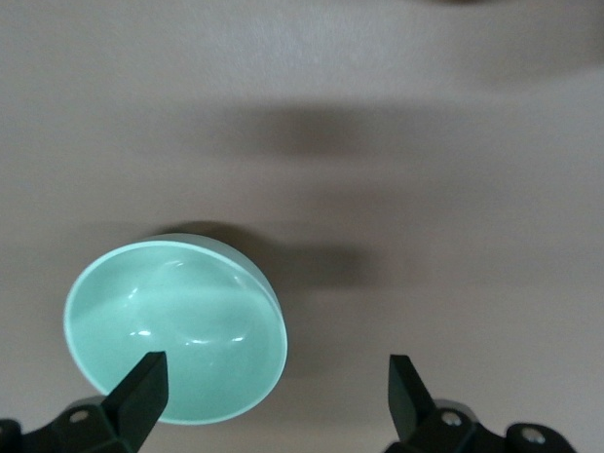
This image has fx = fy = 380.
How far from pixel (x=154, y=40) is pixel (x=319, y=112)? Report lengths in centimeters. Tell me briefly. About 10.5 cm.
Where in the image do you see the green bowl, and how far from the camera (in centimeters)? (x=176, y=327), 28.0 cm
